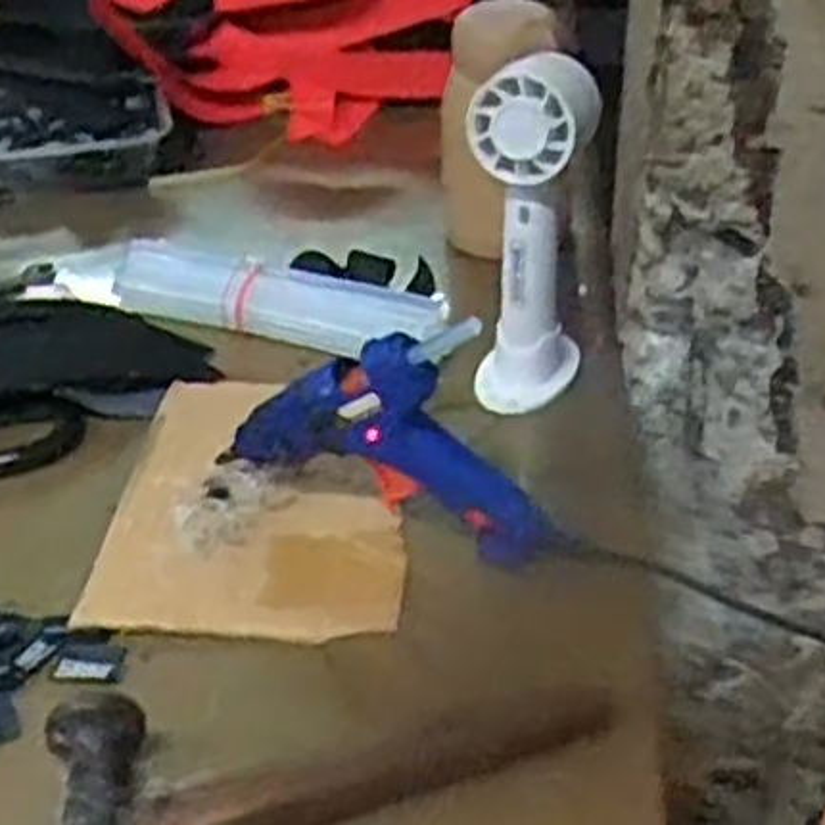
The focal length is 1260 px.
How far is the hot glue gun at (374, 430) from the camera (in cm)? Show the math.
Opposite edges: (244, 418), (559, 534)
Physical size: about 13.7 cm
Size in pixels = sqrt((559 - 244)^2 + (534 - 418)^2) = 336 px
Depth = focal length * physical size / size in pixels = 1260 * 13.7 / 336 = 51.4 cm
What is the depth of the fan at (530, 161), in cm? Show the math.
Opposite edges: (534, 52), (534, 410)
Physical size: about 17.1 cm
Size in pixels = 410 - 52 = 358 px
Depth = focal length * physical size / size in pixels = 1260 * 17.1 / 358 = 60.2 cm
